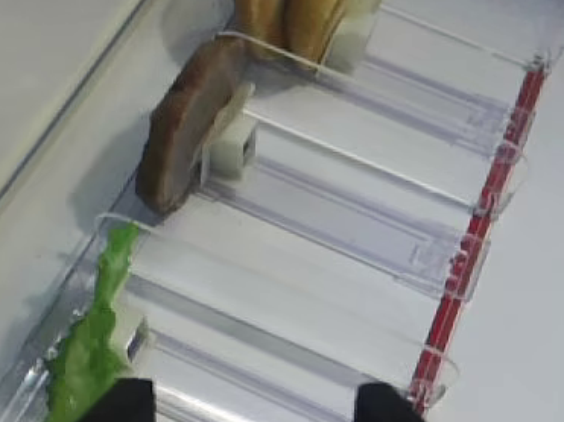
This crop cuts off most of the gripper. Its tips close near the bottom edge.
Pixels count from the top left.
lateral correction for the red strip at (437,336) - 8.9 centimetres right
the red strip at (437,336) offset from the jaw tips along pointing direction - 23.1 centimetres
